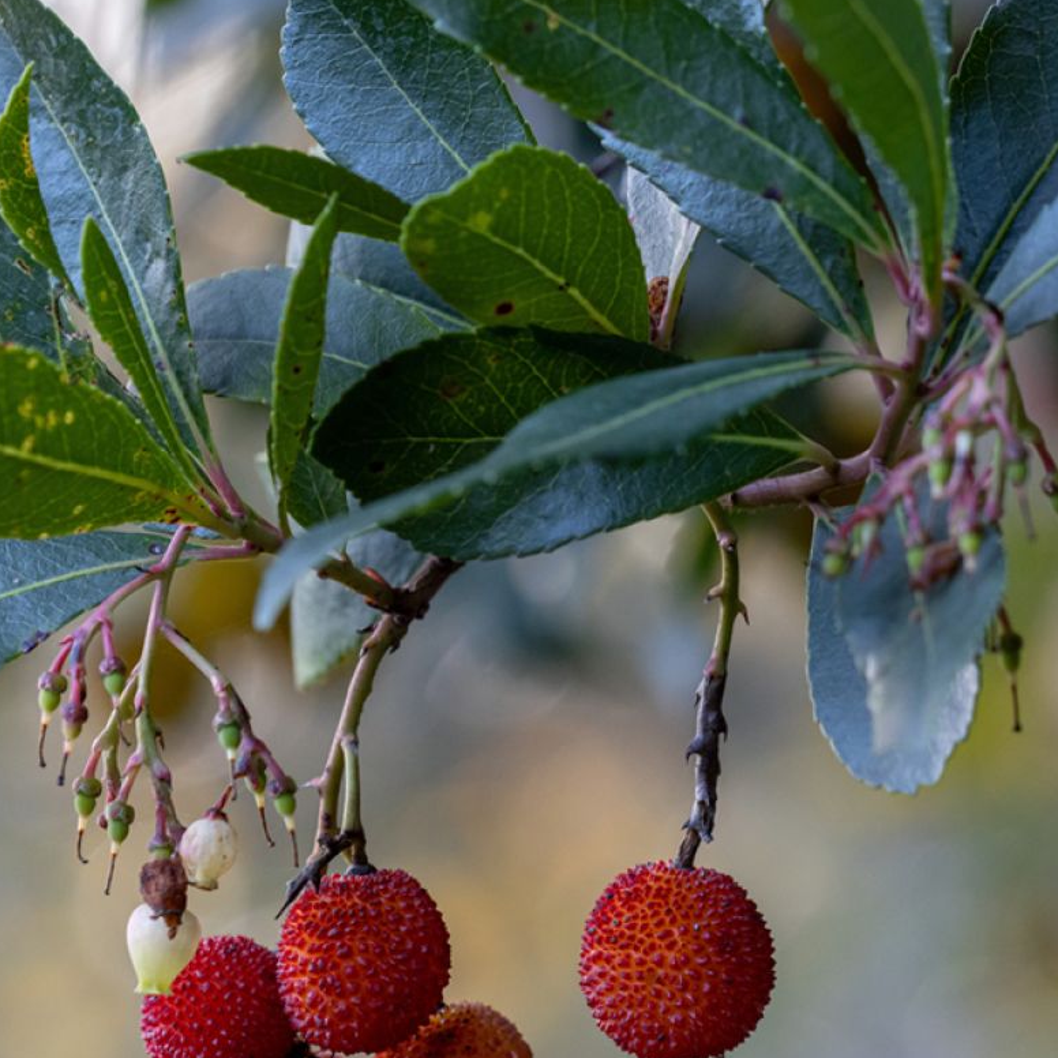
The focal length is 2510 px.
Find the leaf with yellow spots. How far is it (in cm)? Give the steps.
Location: (533, 248)
Endpoints: (416, 209), (644, 284)
Span in pixels = sqrt((644 - 416)^2 + (284 - 209)^2) = 240 px
Physical span: about 2.3 cm
Depth = focal length * physical span / span in pixels = 2510 * 2.3 / 240 = 24.1 cm
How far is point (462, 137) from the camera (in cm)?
26.9
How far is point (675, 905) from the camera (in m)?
0.28
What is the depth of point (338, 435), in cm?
24.6
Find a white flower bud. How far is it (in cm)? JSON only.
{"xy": [160, 949], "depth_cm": 26.8}
